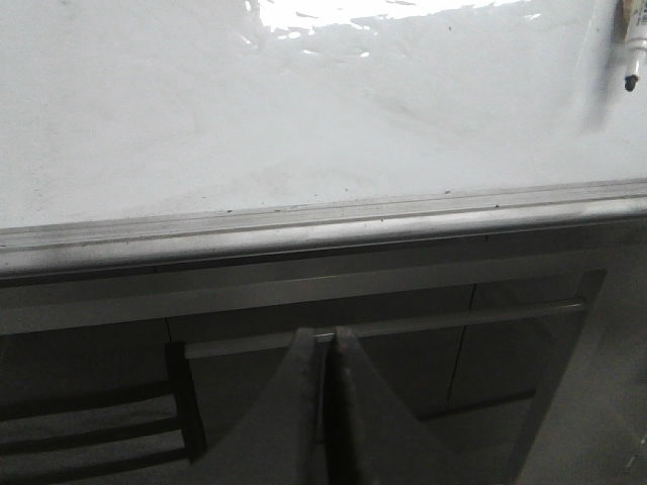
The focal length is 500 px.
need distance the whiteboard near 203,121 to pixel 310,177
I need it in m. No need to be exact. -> 0.06 metres.
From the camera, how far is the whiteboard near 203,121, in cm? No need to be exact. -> 23 centimetres.
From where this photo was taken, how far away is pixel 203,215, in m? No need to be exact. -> 0.23 metres.
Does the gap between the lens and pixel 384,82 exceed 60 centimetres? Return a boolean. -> False
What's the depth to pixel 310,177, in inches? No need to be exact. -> 9 inches.
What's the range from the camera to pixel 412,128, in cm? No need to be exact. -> 25 centimetres.
